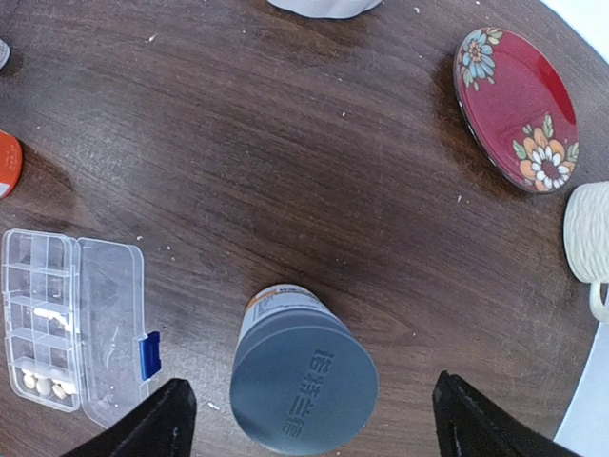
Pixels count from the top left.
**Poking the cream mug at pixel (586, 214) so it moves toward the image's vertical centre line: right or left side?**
right

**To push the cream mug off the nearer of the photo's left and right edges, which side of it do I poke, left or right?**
left

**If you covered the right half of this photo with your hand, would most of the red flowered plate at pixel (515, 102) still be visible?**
no

